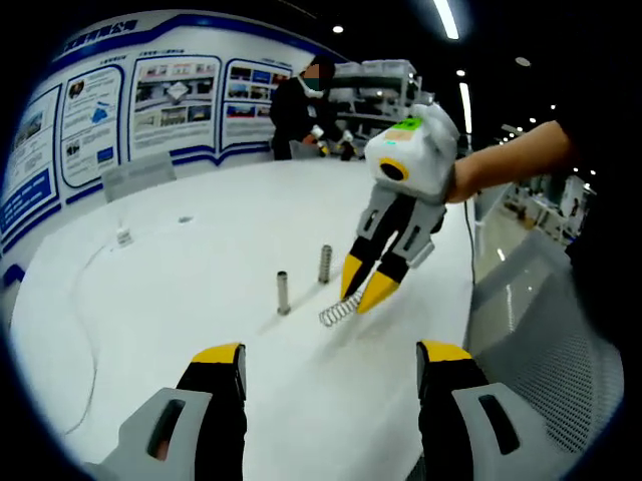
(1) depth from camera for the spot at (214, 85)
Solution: 57.5 in
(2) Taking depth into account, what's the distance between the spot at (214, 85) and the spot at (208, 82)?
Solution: 3.2 in
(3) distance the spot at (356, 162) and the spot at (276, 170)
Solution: 30.0 in
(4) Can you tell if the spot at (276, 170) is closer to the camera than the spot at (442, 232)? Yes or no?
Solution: no
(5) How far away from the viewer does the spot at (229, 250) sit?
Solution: 13.9 in
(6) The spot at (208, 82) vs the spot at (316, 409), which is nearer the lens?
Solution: the spot at (316, 409)
